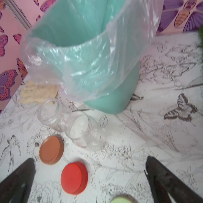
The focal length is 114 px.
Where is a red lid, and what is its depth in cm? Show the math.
Position in the image: (74, 177)
Endpoints: (61, 175), (87, 180)
Apparent span = sqrt((87 - 61)^2 + (180 - 175)^2) = 26 px
Actual span ≈ 7.2 cm
Depth = focal length * actual span / apparent span = 114 * 7.2 / 26 = 31.6 cm
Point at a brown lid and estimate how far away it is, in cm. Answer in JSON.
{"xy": [52, 149], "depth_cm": 37.0}
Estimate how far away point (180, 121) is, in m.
0.295
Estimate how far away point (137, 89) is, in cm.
38.2
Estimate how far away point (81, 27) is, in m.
0.327
